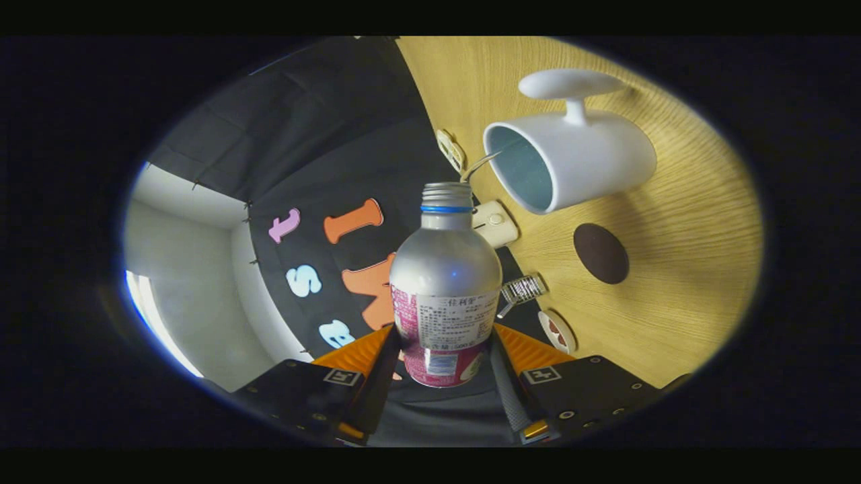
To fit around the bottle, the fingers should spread 6 cm.
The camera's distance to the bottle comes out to 10 cm.
